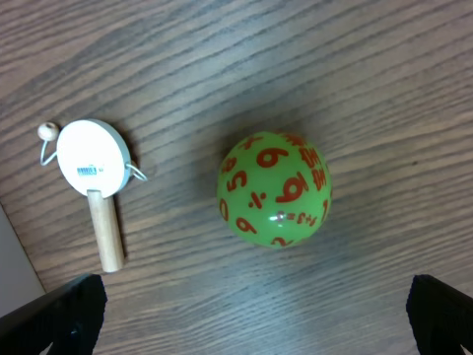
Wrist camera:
The real-world width of the wooden handle is close to 0.015 m.
Measured across, the green numbered ball comes to 0.059 m.
Judging from the image, the wooden handle is about 0.057 m long.
